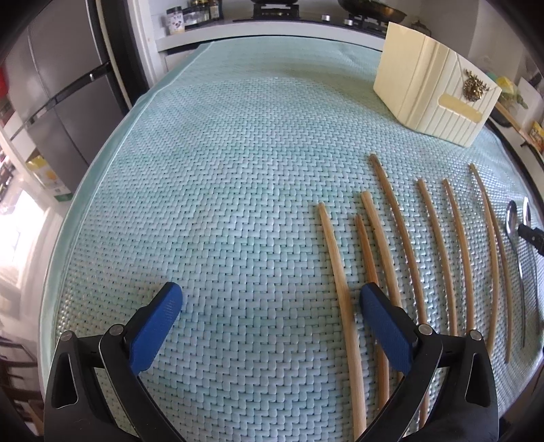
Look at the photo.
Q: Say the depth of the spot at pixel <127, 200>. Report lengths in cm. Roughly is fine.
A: 15
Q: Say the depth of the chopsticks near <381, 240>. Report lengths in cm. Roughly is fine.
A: 12
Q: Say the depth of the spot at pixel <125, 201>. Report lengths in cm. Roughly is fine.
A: 14
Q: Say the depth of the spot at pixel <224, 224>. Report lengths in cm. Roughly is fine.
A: 13
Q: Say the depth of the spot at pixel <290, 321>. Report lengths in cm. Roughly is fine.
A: 10
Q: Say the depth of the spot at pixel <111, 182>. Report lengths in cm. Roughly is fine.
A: 16
